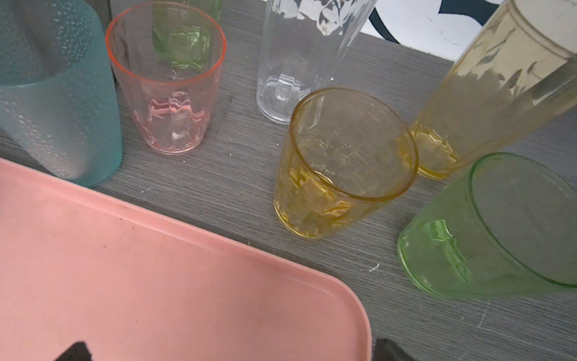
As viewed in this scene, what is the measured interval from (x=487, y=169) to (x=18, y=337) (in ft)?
1.062

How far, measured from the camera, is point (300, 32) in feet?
0.749

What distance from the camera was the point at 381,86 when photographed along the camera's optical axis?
1.255 feet

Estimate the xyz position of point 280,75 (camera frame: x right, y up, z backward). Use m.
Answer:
(-0.010, 0.087, -0.263)

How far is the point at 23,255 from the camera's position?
177mm

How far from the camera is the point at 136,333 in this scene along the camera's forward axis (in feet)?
0.587

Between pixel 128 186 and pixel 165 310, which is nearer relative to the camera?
pixel 165 310

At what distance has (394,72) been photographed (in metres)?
0.403

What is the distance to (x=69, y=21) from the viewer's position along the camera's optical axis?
6.56 inches

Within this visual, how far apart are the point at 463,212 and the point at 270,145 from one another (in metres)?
0.162

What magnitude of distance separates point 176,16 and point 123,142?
11.3cm

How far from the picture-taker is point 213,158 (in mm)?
265

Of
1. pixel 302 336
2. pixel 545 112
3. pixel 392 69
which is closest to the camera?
pixel 302 336

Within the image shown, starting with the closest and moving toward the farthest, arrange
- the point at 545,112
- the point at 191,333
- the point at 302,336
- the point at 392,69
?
the point at 191,333 → the point at 302,336 → the point at 545,112 → the point at 392,69

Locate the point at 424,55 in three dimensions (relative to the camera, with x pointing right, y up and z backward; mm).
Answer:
(178, 159, -441)

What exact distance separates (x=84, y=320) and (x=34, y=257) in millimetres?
59

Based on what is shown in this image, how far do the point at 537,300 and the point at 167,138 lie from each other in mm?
340

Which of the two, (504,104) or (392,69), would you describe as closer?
(504,104)

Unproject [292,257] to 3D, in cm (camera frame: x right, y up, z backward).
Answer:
(0.1, -5.9, -24.3)

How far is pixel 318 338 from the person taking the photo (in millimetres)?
215

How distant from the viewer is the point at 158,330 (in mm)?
185

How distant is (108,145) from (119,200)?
40mm
